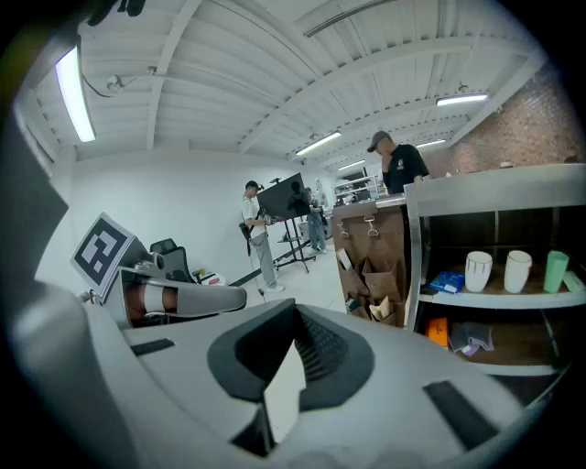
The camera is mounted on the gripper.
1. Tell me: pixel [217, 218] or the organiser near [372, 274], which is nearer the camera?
The organiser near [372, 274].
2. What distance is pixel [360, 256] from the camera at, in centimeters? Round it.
~44 cm.
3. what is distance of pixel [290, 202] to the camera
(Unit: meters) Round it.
~2.36 m.
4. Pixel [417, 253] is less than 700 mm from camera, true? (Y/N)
Y.
